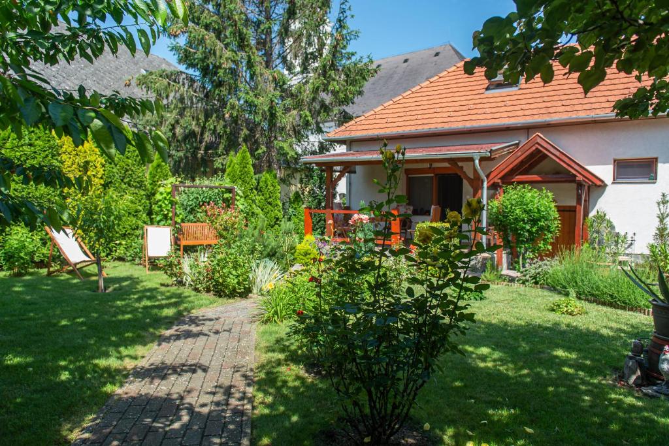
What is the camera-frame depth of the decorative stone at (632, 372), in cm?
432.4
